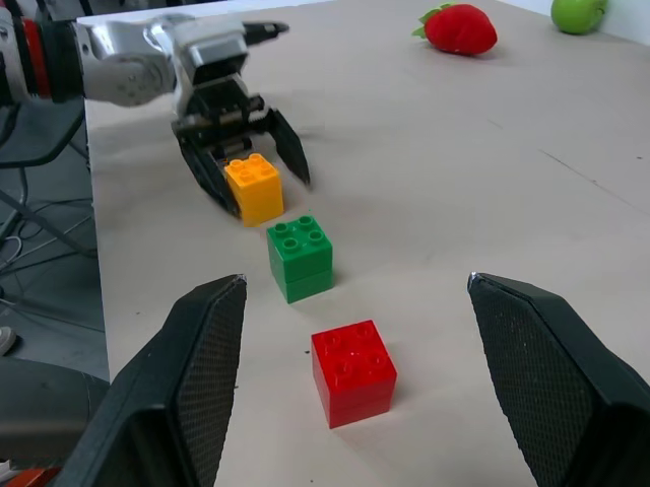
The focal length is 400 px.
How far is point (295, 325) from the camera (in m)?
0.244
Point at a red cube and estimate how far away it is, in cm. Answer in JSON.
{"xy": [354, 370], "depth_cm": 18.0}
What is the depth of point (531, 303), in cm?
7.6
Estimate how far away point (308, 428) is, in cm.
19.9
